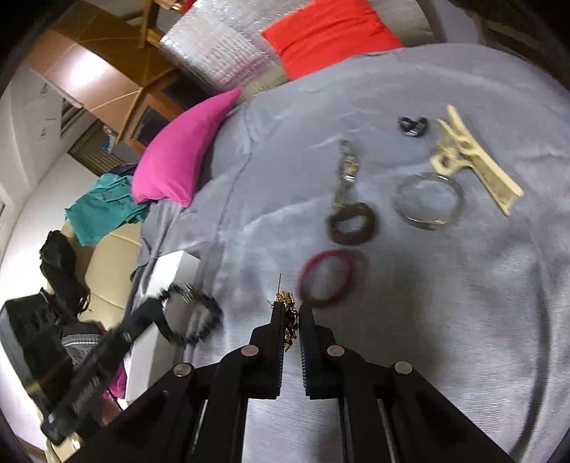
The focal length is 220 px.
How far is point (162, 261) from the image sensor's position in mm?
391

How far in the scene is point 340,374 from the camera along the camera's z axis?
0.070 metres

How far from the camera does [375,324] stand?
14.7 centimetres

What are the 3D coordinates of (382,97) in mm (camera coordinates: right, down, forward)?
(152, -250, 267)

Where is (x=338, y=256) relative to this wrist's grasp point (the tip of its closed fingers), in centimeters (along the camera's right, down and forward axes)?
(4.4, -3.1, 6.6)

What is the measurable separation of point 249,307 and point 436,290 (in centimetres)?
19.0

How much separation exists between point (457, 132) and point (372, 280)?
0.167 meters

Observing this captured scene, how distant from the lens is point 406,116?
8.55 inches

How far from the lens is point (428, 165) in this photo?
0.560 feet

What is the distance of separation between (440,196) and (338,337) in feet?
0.485

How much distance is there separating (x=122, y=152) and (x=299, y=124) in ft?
15.205

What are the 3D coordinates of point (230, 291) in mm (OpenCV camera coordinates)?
(-77, 53, 279)

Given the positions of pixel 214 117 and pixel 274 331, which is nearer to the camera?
pixel 274 331

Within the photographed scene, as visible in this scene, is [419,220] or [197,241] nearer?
[419,220]

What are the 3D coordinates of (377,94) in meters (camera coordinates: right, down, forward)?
(0.149, -0.263, 0.279)

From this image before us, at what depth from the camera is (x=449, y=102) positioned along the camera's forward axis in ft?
0.587

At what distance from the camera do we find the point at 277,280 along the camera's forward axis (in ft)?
0.762

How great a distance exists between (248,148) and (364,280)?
1.543 ft

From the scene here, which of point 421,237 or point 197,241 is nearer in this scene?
point 421,237

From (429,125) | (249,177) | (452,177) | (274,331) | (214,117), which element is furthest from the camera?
(214,117)

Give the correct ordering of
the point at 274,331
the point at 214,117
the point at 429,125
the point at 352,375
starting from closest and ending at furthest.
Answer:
the point at 352,375
the point at 274,331
the point at 429,125
the point at 214,117

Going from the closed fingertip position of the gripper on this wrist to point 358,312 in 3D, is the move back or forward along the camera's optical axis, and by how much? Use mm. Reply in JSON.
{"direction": "forward", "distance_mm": 31}

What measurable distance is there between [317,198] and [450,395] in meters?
0.235

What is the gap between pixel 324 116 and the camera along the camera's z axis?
0.348 metres

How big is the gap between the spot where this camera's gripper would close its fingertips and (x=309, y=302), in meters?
0.068

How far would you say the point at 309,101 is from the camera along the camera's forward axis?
1.419 ft

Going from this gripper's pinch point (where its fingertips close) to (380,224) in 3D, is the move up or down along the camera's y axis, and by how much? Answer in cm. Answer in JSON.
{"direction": "up", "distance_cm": 5.9}
